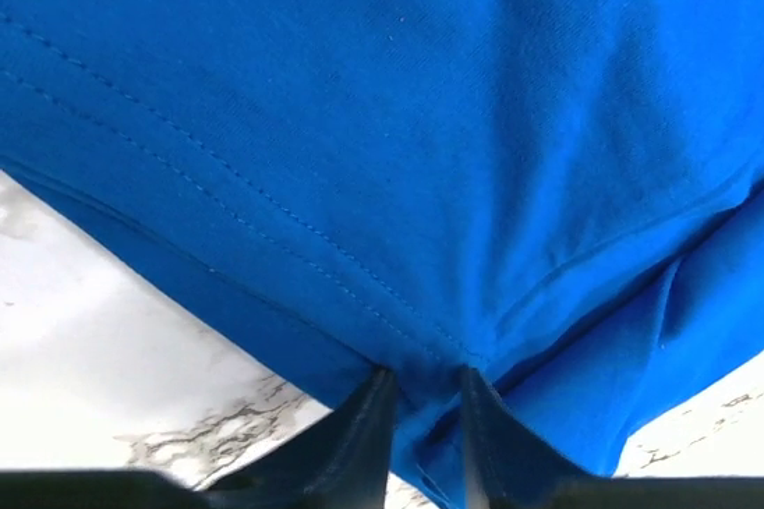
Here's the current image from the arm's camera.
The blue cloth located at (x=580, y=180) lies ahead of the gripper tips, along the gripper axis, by 2.6 centimetres.
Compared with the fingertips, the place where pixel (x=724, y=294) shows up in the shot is higher.
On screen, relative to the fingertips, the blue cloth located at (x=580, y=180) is higher.
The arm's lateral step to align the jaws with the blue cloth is 3.8 centimetres to the right.
